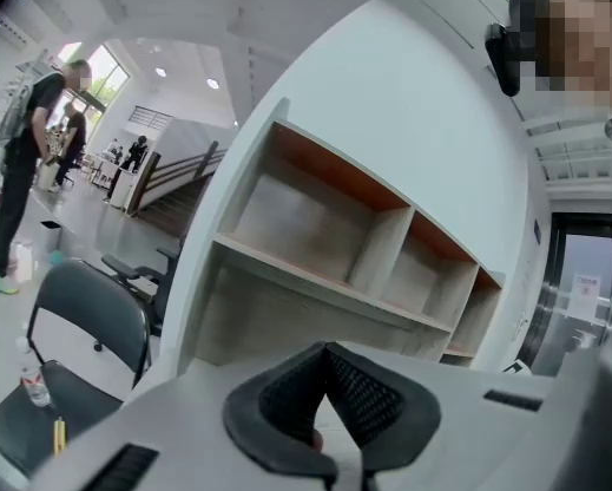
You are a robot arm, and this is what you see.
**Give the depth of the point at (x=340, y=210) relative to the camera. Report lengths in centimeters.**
43.5 cm.

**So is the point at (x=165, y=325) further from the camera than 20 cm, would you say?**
Yes.

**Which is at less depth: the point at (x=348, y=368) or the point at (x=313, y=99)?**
The point at (x=348, y=368).

